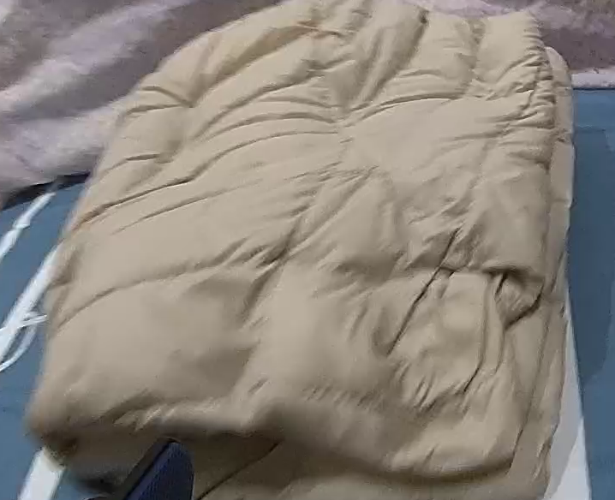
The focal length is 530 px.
For this image, determine the depth of pixel 466,60.
roughly 23.7 cm
camera distance: pixel 398,158 less than pixel 380,448? Return a boolean.
false
Which is farther out, pixel 174,77 or pixel 400,261?
pixel 174,77
